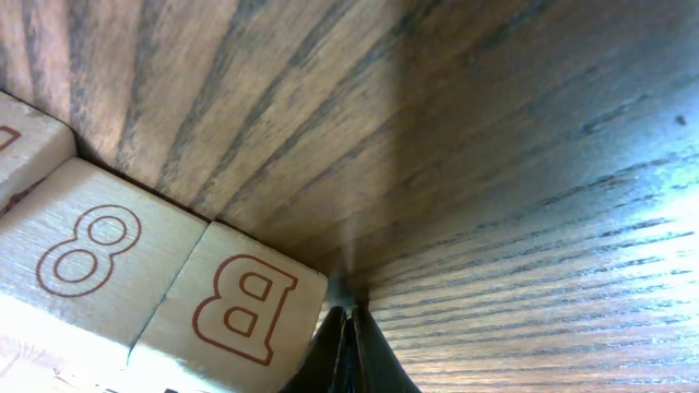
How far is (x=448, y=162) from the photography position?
0.050 meters

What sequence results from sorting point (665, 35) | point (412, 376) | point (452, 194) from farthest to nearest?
point (412, 376)
point (452, 194)
point (665, 35)

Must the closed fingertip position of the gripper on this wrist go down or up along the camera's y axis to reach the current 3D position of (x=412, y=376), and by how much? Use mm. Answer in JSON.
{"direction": "down", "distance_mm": 28}

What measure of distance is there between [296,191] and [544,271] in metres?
0.046

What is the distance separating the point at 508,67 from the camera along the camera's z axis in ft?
0.125

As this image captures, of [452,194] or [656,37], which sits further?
[452,194]

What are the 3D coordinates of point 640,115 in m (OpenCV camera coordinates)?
(0.032, -0.009, 0.038)

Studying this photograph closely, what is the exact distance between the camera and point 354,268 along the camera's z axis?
3.08 inches

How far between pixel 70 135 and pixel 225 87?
0.137 ft

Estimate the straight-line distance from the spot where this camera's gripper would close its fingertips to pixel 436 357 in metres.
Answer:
0.031

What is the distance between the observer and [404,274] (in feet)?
0.245

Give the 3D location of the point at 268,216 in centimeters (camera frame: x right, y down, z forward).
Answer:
(-1.6, 0.4, 7.2)

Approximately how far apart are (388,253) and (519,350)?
47 millimetres

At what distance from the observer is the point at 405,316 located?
8.9 centimetres

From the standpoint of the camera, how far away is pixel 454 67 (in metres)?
0.040

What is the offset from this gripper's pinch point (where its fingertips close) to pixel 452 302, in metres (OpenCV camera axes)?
(0.024, -0.011, -0.017)

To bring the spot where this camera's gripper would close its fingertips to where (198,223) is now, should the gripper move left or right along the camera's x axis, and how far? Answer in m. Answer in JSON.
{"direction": "left", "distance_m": 0.033}

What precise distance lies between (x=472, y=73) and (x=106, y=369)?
0.293 feet

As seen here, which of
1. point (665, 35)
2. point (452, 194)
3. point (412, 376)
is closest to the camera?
point (665, 35)

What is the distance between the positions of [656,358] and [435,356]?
5.1 centimetres

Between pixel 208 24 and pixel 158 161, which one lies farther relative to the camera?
pixel 158 161

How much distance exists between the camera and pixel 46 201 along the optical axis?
2.65 inches

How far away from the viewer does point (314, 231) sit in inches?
2.84

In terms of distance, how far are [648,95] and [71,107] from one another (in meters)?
0.085

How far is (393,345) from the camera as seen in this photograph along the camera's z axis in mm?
106

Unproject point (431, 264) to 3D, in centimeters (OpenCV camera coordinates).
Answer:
(1.7, 1.4, 7.0)

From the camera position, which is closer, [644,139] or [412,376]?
[644,139]
